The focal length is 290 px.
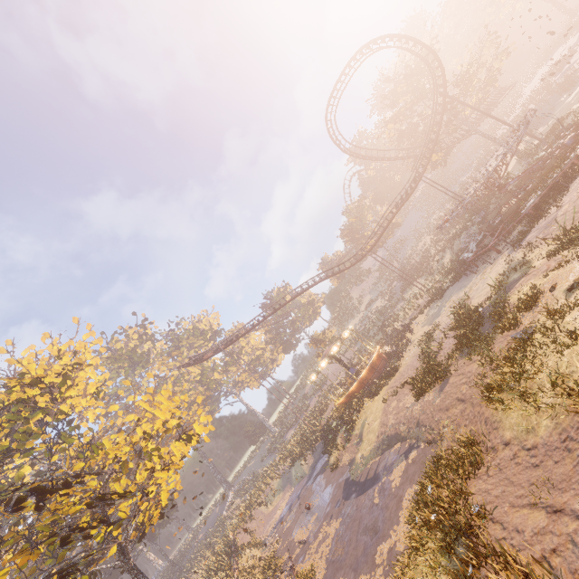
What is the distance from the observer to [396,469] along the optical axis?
42.8 ft

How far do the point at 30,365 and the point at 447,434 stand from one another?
70.7ft

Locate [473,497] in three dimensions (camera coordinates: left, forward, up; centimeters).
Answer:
(-458, 720, -516)

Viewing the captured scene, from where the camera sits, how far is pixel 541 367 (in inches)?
297

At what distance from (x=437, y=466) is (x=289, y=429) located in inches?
1935

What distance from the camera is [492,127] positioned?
5697 cm

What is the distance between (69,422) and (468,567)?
20.6m

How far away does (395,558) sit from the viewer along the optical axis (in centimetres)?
917

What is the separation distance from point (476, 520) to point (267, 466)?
4794 cm

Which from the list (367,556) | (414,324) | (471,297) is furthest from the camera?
(414,324)

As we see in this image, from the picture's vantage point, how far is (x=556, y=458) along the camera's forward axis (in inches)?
241

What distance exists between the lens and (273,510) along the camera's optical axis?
30172 mm

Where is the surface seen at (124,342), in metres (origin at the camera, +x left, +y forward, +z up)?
(36.04, 63.19, -11.55)

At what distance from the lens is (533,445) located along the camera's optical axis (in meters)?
6.84

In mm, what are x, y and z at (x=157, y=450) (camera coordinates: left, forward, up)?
(6383, 14039, -7831)

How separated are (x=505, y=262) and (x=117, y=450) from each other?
2341cm

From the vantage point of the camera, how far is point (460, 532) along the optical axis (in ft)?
21.3

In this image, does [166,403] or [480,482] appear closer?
[480,482]

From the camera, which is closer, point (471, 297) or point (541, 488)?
point (541, 488)

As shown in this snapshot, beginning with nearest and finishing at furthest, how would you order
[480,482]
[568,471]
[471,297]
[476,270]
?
[568,471]
[480,482]
[471,297]
[476,270]

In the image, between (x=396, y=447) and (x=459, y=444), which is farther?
(x=396, y=447)

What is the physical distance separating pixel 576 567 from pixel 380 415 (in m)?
15.0

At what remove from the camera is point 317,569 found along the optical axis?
13312 millimetres
